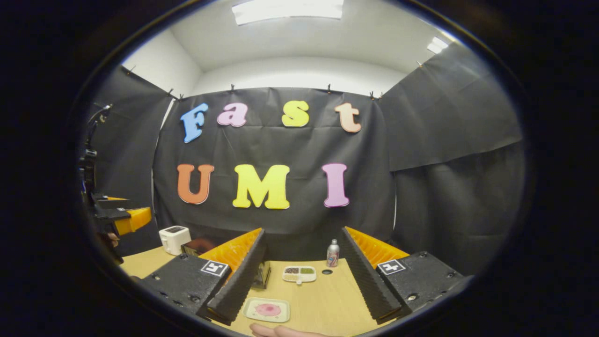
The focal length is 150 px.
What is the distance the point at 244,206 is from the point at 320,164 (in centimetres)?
57.0

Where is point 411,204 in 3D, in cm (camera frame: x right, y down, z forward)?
(69.6, 23.7, 74.5)

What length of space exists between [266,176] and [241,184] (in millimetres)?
173

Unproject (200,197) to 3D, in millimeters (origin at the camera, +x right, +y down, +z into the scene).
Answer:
(-674, 201, 835)

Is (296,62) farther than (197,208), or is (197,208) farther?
(296,62)

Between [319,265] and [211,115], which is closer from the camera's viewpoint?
[319,265]

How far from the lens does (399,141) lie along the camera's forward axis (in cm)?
86.5

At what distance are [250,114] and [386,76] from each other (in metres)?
1.874

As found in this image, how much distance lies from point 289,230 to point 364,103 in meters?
1.235

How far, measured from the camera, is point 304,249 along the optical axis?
0.842 metres

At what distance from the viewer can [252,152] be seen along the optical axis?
939mm

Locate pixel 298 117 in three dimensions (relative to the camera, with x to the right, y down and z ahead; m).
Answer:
(-0.021, -0.431, 1.005)

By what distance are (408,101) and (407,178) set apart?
60.3 centimetres

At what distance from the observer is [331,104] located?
1050 mm

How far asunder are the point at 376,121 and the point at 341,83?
639 millimetres

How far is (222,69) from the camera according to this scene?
1.295m

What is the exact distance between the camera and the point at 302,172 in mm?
937

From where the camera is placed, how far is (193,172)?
846mm

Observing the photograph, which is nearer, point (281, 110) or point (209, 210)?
point (209, 210)

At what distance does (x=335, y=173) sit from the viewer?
3.087 feet

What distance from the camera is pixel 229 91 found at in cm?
97.8

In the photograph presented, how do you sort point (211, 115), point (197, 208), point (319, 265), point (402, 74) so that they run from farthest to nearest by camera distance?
point (402, 74) → point (211, 115) → point (197, 208) → point (319, 265)

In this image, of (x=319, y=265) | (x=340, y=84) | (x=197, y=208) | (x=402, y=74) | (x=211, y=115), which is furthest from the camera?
(x=402, y=74)
